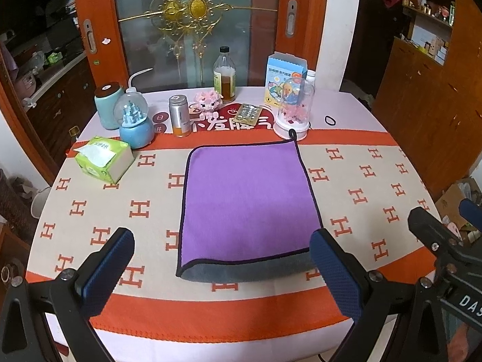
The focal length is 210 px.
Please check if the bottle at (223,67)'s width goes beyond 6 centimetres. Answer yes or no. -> Yes.
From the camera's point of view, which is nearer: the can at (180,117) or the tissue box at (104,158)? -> tissue box
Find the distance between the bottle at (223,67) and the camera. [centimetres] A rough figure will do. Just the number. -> 63
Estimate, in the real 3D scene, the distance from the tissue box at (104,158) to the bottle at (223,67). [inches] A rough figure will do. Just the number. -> 18
